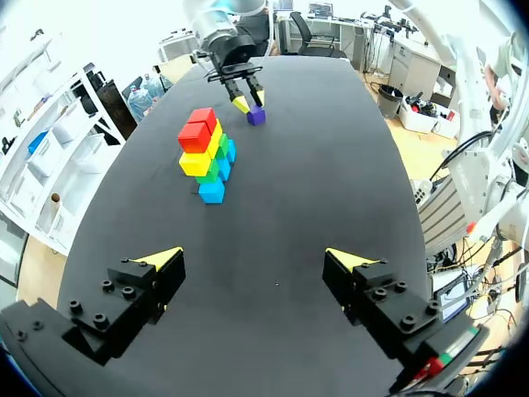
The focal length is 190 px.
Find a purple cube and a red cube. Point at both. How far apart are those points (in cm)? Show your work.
Purple cube: pixel (255, 117), depth ≈ 39.4 cm
Red cube: pixel (194, 135), depth ≈ 22.8 cm
Gap in the image plane ≈ 11.1 cm
Depth gap = 39.4 − 22.8 = 16.6 cm
Straight-line distance = √(gap in the image plane² + depth gap²) = √(11.1² + 16.6²) = 20.0 cm
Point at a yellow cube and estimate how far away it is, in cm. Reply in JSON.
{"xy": [196, 164], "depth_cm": 24.4}
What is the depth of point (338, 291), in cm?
8.6
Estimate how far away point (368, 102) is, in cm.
42.7
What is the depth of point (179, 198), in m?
0.32
